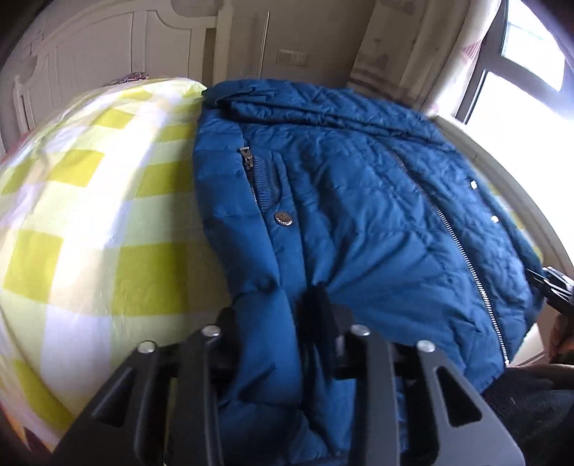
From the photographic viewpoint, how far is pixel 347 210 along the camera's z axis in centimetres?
17.2

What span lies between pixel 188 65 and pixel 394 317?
1268 mm

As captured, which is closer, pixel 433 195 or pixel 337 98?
pixel 433 195

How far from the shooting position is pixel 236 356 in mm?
75

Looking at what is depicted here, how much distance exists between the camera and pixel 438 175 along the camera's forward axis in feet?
0.844

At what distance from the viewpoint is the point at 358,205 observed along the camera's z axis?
0.582ft

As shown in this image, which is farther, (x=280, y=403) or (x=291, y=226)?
(x=291, y=226)

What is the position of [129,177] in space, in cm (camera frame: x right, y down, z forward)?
(-16.9, -6.4, 19.1)

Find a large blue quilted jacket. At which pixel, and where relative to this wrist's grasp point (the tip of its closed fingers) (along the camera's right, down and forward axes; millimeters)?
(358, 200), offset (63, -65, 52)

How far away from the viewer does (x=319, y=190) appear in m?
0.186

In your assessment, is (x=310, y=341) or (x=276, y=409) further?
(x=310, y=341)

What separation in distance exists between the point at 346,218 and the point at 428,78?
0.778m

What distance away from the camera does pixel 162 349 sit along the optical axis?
0.070 m

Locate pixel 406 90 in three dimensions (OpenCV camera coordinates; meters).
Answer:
(0.505, -0.608, 0.674)

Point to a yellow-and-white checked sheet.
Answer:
(89,215)

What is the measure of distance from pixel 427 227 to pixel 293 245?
0.435ft

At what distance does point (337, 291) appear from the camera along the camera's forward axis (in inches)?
4.96

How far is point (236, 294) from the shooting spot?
0.109 meters

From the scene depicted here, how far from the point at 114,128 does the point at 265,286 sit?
0.291 metres
